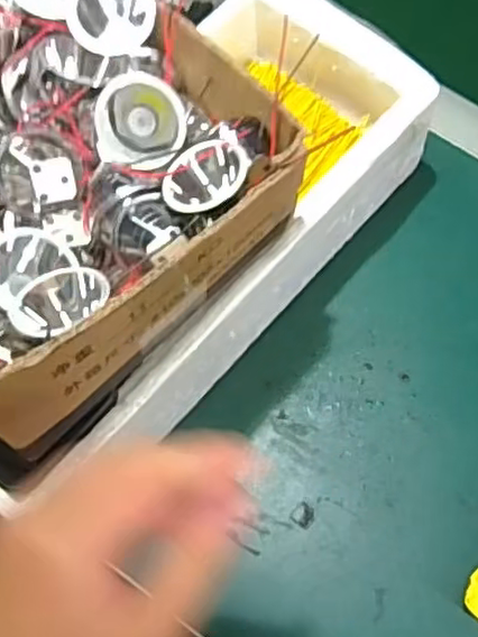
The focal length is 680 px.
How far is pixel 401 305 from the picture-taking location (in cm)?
48.0

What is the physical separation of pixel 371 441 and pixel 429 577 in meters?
0.094

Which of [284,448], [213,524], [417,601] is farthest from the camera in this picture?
[284,448]

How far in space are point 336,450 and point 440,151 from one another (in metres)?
0.254

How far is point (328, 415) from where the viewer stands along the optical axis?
0.449 metres

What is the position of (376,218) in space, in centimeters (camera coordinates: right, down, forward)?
(10.4, -7.3, 50.9)

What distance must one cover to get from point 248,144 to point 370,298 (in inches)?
6.66

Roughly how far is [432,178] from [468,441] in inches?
8.17

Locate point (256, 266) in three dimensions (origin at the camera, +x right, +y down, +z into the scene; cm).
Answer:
(1.2, -3.0, 40.9)

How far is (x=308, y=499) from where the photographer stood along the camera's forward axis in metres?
0.425

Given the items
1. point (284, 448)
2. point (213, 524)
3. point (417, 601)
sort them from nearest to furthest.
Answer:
1. point (213, 524)
2. point (417, 601)
3. point (284, 448)

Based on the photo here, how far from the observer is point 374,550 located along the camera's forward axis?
40.7 cm

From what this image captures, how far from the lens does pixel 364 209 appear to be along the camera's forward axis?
19.13 inches

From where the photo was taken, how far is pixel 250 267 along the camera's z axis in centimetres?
40.7

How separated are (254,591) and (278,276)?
7.79 inches

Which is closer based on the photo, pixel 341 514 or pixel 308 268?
pixel 341 514

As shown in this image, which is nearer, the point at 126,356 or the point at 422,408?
the point at 126,356

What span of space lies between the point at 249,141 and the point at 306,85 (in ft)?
0.568

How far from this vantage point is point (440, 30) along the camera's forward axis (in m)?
1.251

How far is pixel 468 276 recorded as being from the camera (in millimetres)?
486

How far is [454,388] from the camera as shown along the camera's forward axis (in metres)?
0.451

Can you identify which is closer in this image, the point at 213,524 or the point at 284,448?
the point at 213,524

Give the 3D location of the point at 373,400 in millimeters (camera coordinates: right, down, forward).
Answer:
(92, 57, 451)
